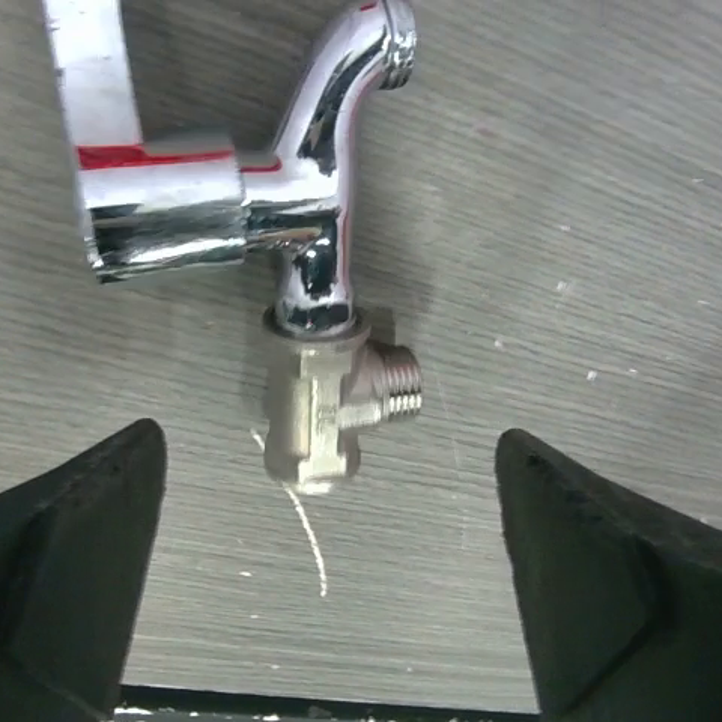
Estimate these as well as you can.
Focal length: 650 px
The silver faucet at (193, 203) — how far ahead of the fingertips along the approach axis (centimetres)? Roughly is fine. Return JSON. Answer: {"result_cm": 2}
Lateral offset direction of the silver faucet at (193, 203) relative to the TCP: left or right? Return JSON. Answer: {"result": "left"}
